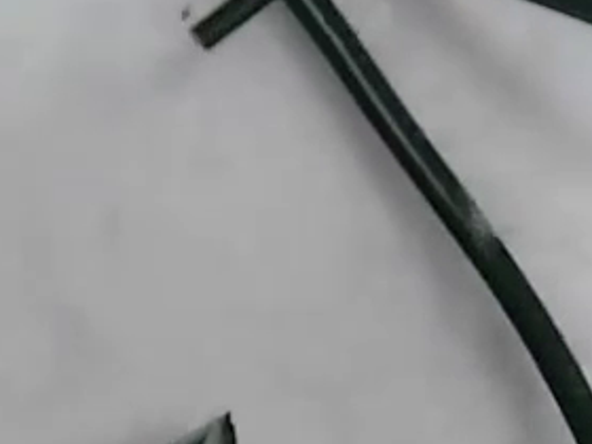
From where the picture was taken, point (571, 26) is about 13.4 centimeters away.
The Euclidean distance from point (140, 22) to point (273, 3) measures 1.8 centimeters.
Looking through the camera, point (402, 7) is about 13.2 centimeters away.
The camera is separated from point (455, 210) by 13.2 centimeters.
